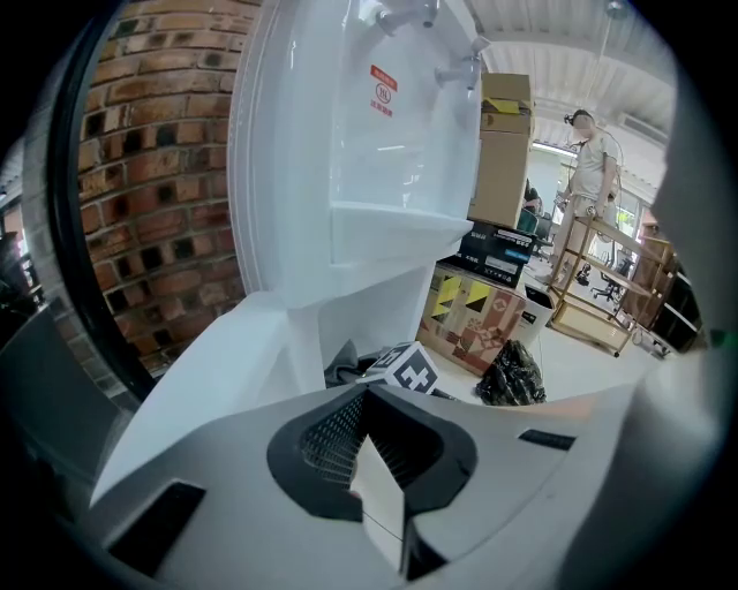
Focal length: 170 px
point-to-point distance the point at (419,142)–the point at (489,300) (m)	0.408
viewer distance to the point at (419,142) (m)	0.147
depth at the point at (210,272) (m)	0.301
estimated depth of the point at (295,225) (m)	0.074
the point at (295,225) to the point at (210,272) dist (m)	0.388
